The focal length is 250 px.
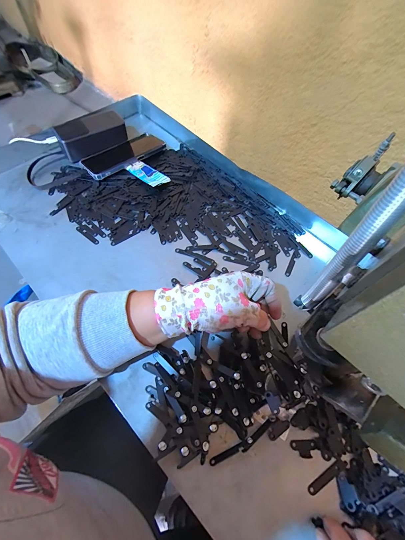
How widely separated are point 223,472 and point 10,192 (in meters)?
0.54

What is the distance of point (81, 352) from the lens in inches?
10.19

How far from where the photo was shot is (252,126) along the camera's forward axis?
124.1 cm

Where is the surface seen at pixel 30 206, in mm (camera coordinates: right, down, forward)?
(-300, -112, 441)

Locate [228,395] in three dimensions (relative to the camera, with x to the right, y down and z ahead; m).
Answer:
(0.031, 0.149, 0.304)

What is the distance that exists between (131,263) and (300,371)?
0.907 feet

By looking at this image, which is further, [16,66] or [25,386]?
[16,66]

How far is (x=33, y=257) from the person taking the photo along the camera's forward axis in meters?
0.40

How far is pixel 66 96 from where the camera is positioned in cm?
195.0

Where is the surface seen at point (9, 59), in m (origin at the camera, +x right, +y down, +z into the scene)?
(-1.503, -1.642, 1.941)

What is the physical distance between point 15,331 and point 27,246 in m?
0.19

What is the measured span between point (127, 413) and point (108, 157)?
475 mm

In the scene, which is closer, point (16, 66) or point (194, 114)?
point (194, 114)

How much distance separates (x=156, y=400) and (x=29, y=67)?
2.72 metres

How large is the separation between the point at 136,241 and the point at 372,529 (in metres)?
0.44

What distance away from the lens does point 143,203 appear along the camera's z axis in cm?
45.2

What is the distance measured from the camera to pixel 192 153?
1.734 ft

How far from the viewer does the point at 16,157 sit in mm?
483

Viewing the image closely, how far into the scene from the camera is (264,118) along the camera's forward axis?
1179mm

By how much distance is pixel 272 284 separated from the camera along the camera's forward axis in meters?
0.31

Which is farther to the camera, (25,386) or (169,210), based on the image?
(169,210)

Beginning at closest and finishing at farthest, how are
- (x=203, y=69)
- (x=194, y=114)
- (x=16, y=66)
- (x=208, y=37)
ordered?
(x=208, y=37), (x=203, y=69), (x=194, y=114), (x=16, y=66)

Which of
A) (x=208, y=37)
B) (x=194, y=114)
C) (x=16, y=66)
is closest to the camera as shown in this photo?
(x=208, y=37)
